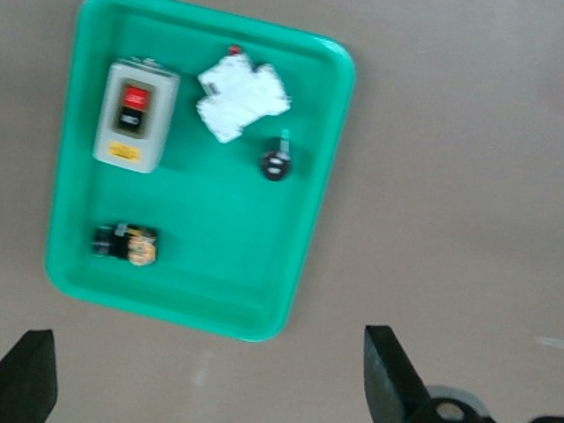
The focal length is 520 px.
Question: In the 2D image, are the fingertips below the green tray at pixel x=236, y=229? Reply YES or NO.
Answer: YES.

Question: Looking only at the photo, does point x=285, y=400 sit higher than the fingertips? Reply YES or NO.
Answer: NO.

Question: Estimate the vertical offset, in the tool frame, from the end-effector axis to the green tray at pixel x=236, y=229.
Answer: 2.7 inches down.

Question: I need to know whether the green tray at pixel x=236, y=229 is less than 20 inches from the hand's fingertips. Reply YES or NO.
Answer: YES.

